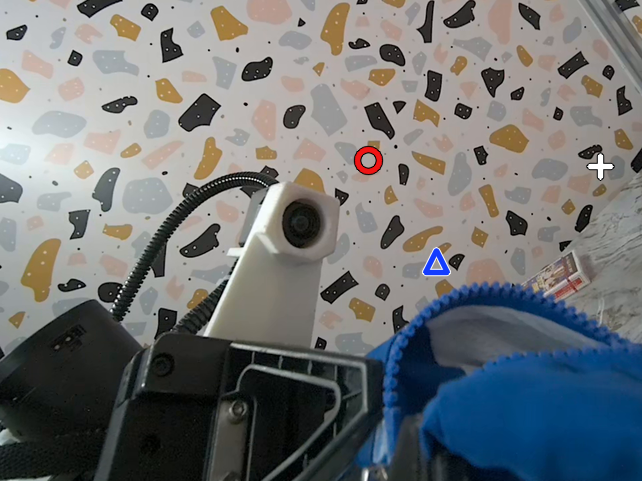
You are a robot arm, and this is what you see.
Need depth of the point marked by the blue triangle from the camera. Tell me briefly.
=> Roughly 67.7 centimetres.
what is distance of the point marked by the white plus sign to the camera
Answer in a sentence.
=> The point marked by the white plus sign sits about 64.8 centimetres away.
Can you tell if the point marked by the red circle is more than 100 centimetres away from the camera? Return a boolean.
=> False
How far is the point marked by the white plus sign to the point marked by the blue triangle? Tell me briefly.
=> Somewhere around 31.1 centimetres.
